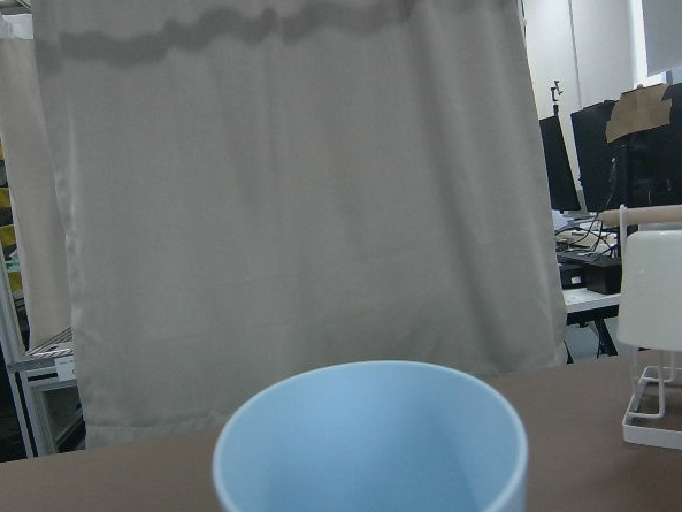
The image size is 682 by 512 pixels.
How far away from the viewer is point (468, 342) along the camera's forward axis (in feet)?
3.81

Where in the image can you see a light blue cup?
(369, 459)

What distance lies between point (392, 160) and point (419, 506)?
1.02 meters

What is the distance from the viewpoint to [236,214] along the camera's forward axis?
3.658ft

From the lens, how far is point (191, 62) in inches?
43.13

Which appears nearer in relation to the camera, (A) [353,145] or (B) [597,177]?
(A) [353,145]

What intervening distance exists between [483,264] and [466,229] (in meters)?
0.08

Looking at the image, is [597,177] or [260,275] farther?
[597,177]

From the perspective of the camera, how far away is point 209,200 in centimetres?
111.0

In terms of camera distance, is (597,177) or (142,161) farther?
(597,177)

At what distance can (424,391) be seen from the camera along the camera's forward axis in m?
0.17

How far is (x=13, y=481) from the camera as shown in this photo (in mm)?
505

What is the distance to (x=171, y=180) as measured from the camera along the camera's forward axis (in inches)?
43.34

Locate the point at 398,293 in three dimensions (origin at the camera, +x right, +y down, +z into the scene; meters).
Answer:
(0.124, 0.082, 1.153)

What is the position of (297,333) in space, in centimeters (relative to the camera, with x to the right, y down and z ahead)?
(-9.4, 16.5, 114.4)

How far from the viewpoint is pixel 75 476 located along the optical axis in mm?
498

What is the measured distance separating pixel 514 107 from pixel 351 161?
1.207 ft

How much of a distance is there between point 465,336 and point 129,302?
0.71 m
